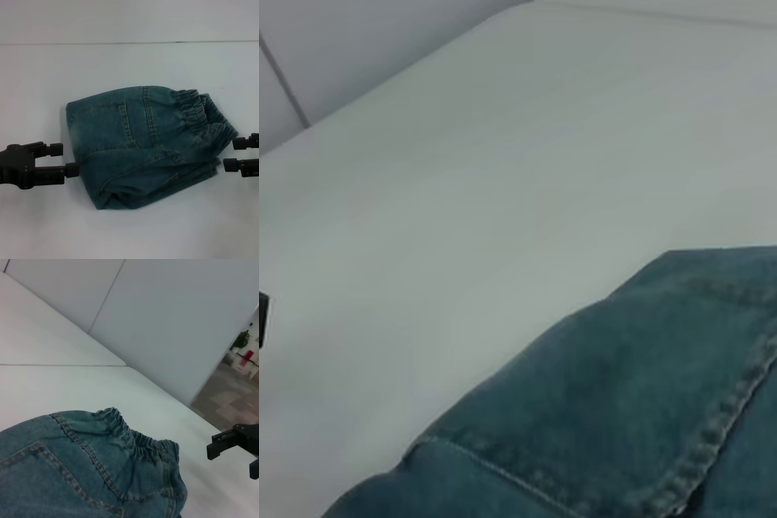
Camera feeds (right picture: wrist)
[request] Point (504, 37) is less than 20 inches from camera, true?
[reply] no
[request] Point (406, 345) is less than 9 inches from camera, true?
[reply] no
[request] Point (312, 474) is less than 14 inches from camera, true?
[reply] no
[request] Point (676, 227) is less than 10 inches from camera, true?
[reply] no
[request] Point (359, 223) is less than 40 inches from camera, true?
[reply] yes
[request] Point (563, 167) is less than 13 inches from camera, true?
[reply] no
